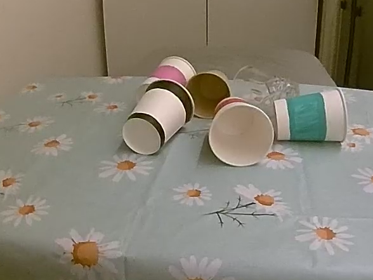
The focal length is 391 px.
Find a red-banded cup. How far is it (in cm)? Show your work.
Pixel: (240, 135)
Opposite edges: (226, 164), (255, 106)
Apparent size = sqrt((255 - 226)^2 + (164 - 106)^2) = 65 px
Physical size: about 7.6 cm
Distance from the camera = focal length * physical size / apparent size = 391 * 7.6 / 65 = 45.7 cm
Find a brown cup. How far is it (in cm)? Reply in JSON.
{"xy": [209, 90], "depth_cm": 57.5}
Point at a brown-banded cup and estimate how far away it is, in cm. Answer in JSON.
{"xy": [154, 124], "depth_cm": 45.7}
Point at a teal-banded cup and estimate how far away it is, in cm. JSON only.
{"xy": [311, 115], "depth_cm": 48.0}
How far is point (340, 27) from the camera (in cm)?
137.9
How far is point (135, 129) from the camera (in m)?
0.47
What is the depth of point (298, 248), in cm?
33.6
